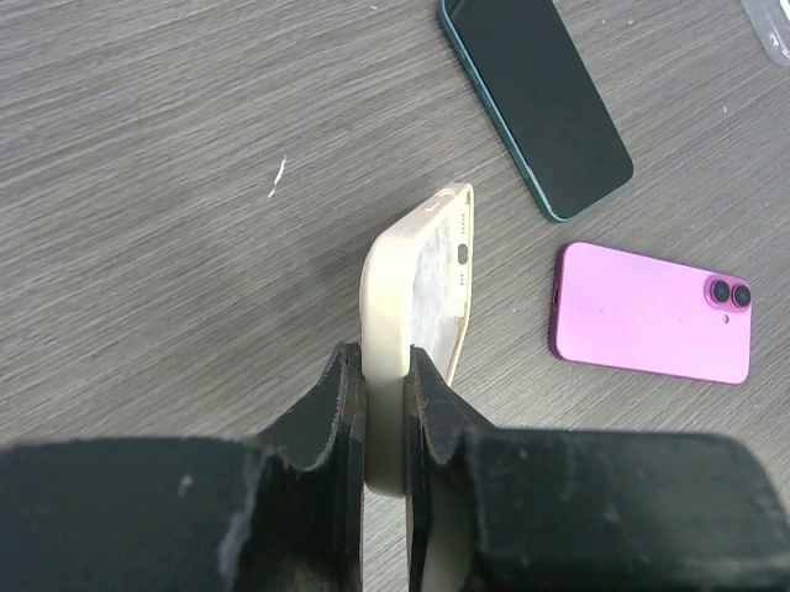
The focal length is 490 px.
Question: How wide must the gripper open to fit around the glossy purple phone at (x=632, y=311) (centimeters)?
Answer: 7 cm or so.

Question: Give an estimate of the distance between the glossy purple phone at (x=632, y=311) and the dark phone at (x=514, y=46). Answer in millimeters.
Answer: Looks like 171 mm.

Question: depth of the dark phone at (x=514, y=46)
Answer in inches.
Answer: 11 in or so.

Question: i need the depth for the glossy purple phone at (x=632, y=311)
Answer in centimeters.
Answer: Its depth is about 29 cm.

